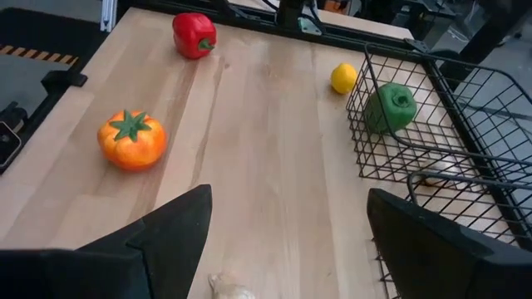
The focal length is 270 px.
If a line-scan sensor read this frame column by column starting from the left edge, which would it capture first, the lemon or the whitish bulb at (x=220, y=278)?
the whitish bulb
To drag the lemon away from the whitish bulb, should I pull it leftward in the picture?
no
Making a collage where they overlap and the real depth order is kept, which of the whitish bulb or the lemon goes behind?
the lemon
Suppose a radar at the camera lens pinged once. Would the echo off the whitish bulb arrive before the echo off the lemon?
yes
